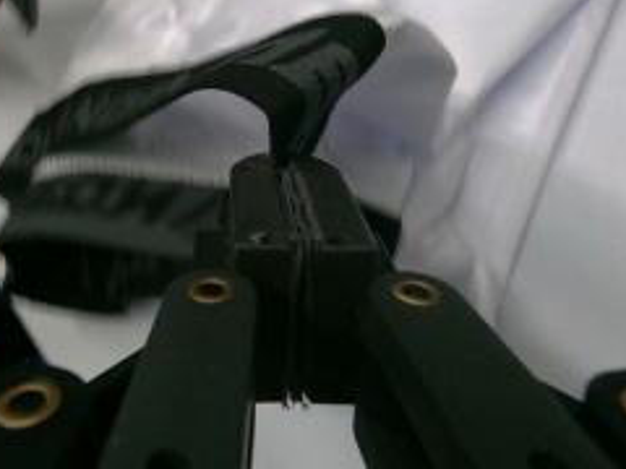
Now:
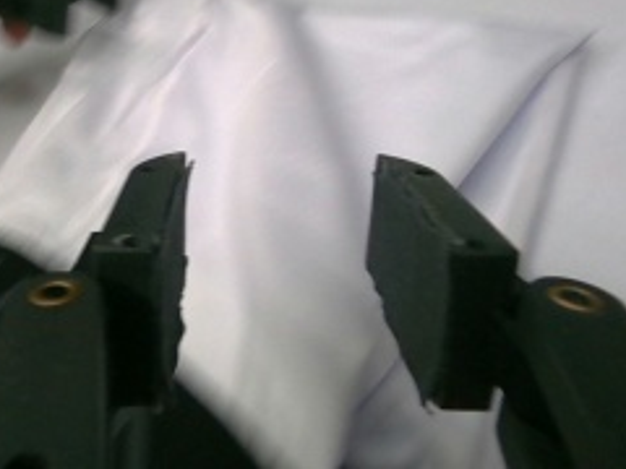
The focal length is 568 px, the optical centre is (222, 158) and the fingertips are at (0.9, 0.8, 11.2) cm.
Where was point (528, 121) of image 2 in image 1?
[570, 28]
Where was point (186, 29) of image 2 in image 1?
out of view
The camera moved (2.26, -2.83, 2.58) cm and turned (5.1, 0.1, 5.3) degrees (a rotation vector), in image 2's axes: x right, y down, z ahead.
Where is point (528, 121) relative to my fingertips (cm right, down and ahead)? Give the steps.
Match in image 1: (570, 28)
Lens distortion: small
Without the rotation = (570, 28) rotated by (-5.1, -0.1, -5.3) degrees = (551, 50)
Shift in y = 50 - 121 = -71 px
Pixels from centre = 50 - 158 = -108 px
Depth = (focal length · move down - pixels from centre · move ahead) / shift = (568 · (-2.83) - (-108) · 2.58) / (-71) = (-1607.44 - (-278.64)) / (-71) = -1328.8 / (-71) = 18.7 cm
Right of the camera = (x - centre x) · depth / focal length = (528 - 222) · 18.7 / 568 = 10.1 cm
Down from the camera = (y - centre y) · depth / focal length = (121 - 158) · 18.7 / 568 = -1.2 cm
From the fingertips = (right, down, depth) - fingertips = (10.1, -1.2, 18.7) - (0.9, 0.8, 11.2) = (9.2, -2.0, 7.5) cm
Between the fingers? no
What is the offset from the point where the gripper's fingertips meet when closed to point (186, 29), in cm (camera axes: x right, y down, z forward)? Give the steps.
Match in image 1: out of view, so can't triangulate
Depth by eye ≈ 28.8 cm
Right of the camera = (x - centre x) · depth / focal length = (186 - 222) · 28.8 / 568 = -1.8 cm
Down from the camera = (y - centre y) · depth / focal length = (29 - 158) · 28.8 / 568 = -6.5 cm
From the fingertips = (right, down, depth) - fingertips = (-1.8, -6.5, 28.8) - (0.9, 0.8, 11.2) = (-2.7, -7.3, 17.6) cm
Between the fingers? no
